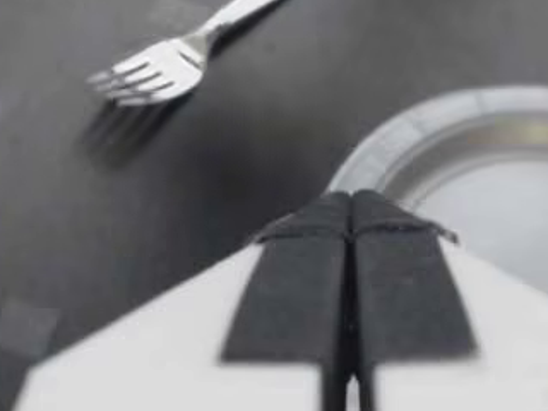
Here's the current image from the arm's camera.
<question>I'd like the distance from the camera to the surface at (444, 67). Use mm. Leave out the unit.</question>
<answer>509</answer>
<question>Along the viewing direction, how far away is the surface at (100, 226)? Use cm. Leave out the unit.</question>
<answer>41.8</answer>
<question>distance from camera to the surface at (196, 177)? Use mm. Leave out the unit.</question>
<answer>441</answer>
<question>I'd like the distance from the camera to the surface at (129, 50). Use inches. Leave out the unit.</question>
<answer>18.6</answer>
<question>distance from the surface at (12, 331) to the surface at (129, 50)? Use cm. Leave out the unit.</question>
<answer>14.1</answer>
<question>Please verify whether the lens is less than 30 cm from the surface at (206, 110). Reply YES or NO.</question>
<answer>NO</answer>
